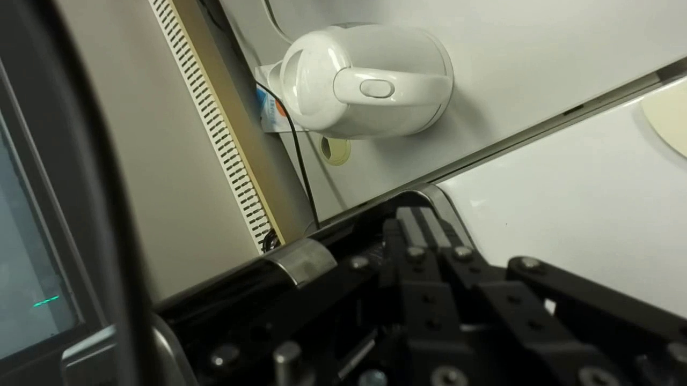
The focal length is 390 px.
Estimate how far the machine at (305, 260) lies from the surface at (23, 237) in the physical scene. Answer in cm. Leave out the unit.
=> 42.4
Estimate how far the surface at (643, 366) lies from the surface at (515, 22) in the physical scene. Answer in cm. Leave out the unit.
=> 54.3
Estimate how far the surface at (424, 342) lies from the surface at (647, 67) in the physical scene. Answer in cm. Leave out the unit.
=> 54.4
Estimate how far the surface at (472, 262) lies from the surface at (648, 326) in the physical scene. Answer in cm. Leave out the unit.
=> 4.5
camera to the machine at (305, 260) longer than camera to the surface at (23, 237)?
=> No.
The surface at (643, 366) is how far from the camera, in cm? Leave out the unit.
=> 9.5
